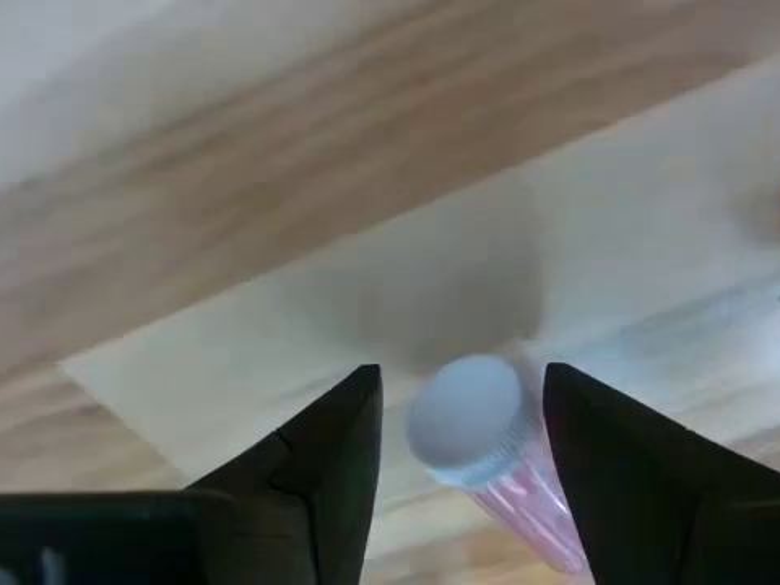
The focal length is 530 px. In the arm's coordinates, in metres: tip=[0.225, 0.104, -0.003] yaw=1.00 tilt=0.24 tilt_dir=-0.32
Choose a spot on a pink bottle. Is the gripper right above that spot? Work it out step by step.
Pink bottle: pixel (494, 459)
Going straight down, the gripper lands at: (463, 389)
Gap right in the picture: about 0.004 m
Gap up in the picture: about -0.005 m
Picture right, in the arm's axes = (cos(yaw), sin(yaw)) = (cos(1.00), sin(1.00)) = (0.540, 0.841)
Picture up, in the arm's axes = (-sin(yaw), cos(yaw)) = (-0.841, 0.540)
Move = gap right * picture right + gap up * picture up = 0.004 * (0.540, 0.841) + (-0.005) * (-0.841, 0.540) = (0.006, 0.001) m
New position = tip + move = (0.225, 0.104) + (0.006, 0.001) = (0.231, 0.105) m
Distance to move = sqrt(0.006^2 + 0.001^2) = 0.006 m
Lined up (within 0.02 m)? 0.006 < 0.02, so yes
